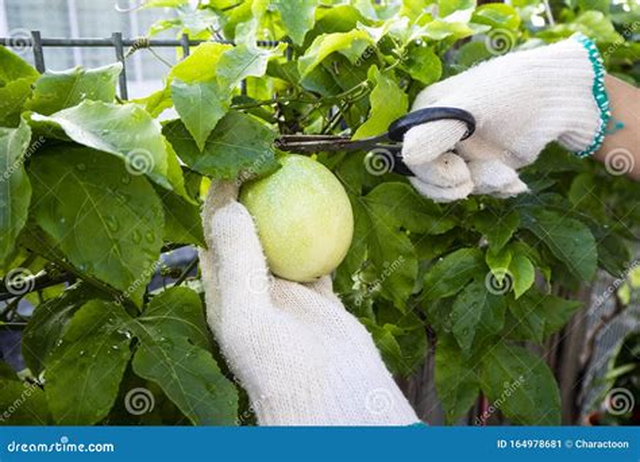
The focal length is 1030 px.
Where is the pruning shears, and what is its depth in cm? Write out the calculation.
Pixel: (380, 141)
Opposite edges: (276, 146), (474, 122)
Size in pixels = √((474 − 276)² + (146 − 122)²) = 199 px
Real size ≈ 12.9 cm
Distance = focal length × real size ÷ size in pixels = 1030 × 12.9 ÷ 199 = 66.8 cm
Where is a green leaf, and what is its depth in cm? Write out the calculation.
Pixel: (99, 215)
Opposite edges: (46, 150), (150, 277)
Size in pixels = √((150 − 46)² + (277 − 150)²) = 164 px
Real size ≈ 8.7 cm
Distance = focal length × real size ÷ size in pixels = 1030 × 8.7 ÷ 164 = 54.6 cm
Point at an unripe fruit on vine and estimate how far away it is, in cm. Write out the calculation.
Pixel: (301, 219)
Opposite edges: (284, 157), (317, 277)
Size in pixels = √((317 − 284)² + (277 − 157)²) = 124 px
Real size ≈ 7.6 cm
Distance = focal length × real size ÷ size in pixels = 1030 × 7.6 ÷ 124 = 63.1 cm
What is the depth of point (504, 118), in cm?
67.9
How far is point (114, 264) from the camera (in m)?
0.54
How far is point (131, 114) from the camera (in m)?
0.52
